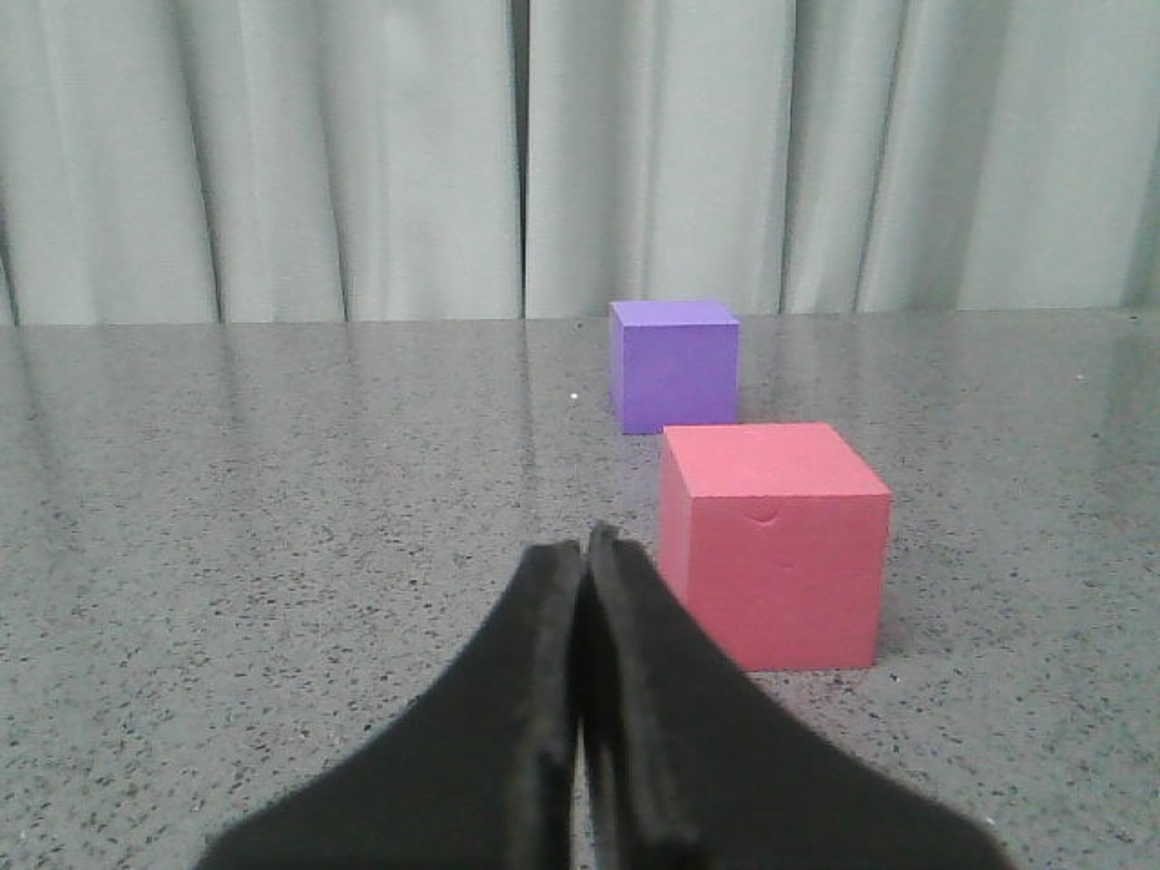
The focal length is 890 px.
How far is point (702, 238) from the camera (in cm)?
70.4
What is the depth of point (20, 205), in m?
0.679
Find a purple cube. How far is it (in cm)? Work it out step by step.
Pixel: (675, 348)
Opposite edges: (611, 367), (736, 367)
Apparent span = 736 − 611 = 125 px
Real span ≈ 6.6 cm
Distance from the camera = focal length × real span / apparent span = 890 × 6.6 / 125 = 47.0 cm
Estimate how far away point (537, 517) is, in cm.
38.2
